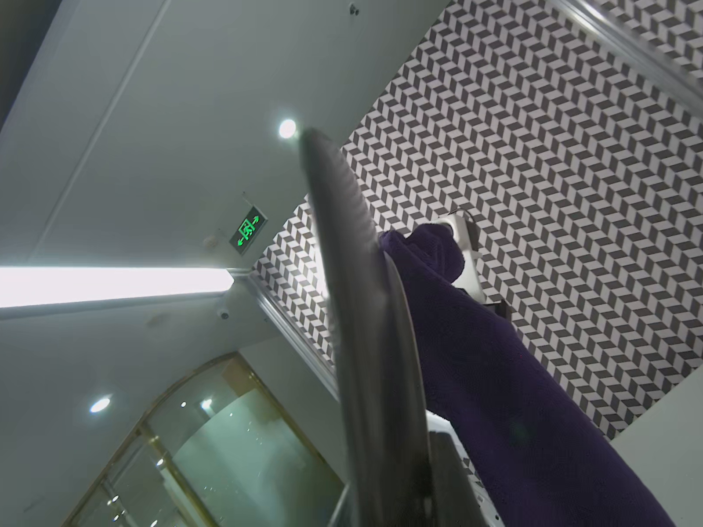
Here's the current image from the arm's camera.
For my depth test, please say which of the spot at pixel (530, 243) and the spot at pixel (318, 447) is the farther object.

the spot at pixel (530, 243)

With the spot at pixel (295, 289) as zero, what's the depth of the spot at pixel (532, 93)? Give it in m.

-0.215 m

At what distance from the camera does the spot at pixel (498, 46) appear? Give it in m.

0.642 m

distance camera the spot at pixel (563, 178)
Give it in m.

0.592 m

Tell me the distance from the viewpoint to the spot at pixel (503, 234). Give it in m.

0.639 m

